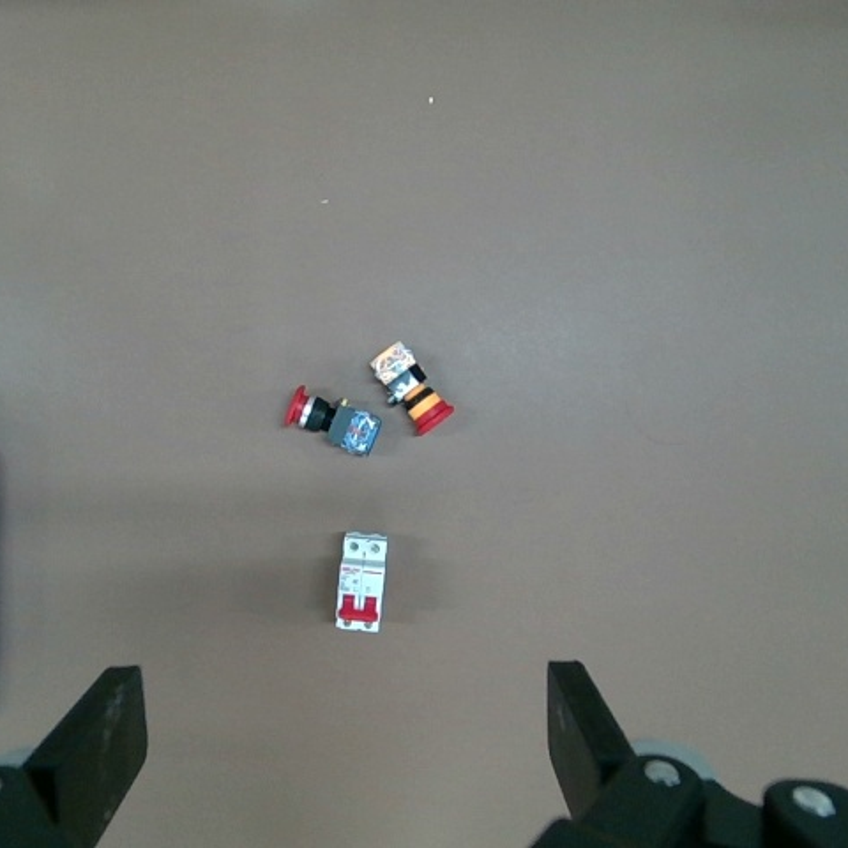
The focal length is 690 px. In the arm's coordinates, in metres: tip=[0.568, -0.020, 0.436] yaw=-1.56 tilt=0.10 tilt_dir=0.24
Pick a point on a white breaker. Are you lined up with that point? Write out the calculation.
White breaker: pixel (361, 582)
Spot straight below the gripper: (386, 486)
Error right in the picture ≈ -0.020 m
Error up in the picture ≈ -0.069 m
Picture right, in the arm's axes = (cos(yaw), sin(yaw)) = (cos(-1.56), sin(-1.56)) = (0.011, -1.000)
Picture up, in the arm's axes = (-sin(yaw), cos(yaw)) = (1.000, 0.011)
Move = error right × picture right + error up × picture up = -0.020 × (0.011, -1.000) + (-0.069) × (1.000, 0.011) = (-0.069, 0.019) m
Goal = tip + move = (0.568, -0.020) + (-0.069, 0.019) = (0.499, -0.001) m
Distance to move = √((-0.069)² + 0.019²) = 0.072 m
Lined up (within 0.02 m)? 0.072 ≥ 0.02, so no
